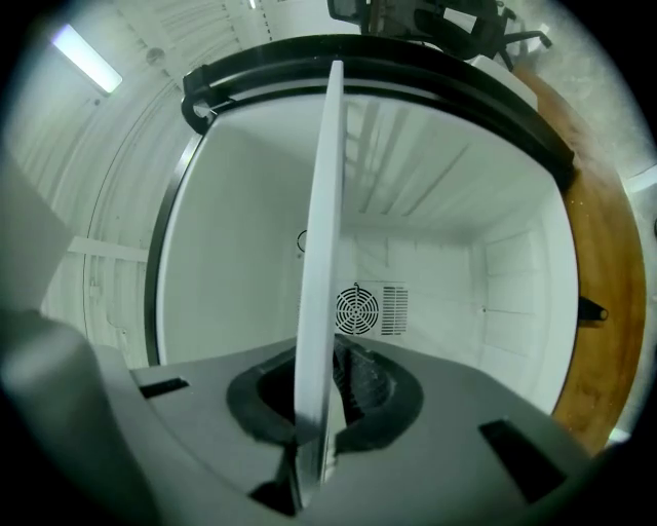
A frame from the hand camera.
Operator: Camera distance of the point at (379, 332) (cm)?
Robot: 24.6 cm
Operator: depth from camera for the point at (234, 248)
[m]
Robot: 0.155 m
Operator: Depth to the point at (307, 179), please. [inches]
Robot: 7.3 in
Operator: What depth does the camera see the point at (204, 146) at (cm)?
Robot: 9.9 cm
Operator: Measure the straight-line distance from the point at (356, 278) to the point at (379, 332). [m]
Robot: 0.102 m
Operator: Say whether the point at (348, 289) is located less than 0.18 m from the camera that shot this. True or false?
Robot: false
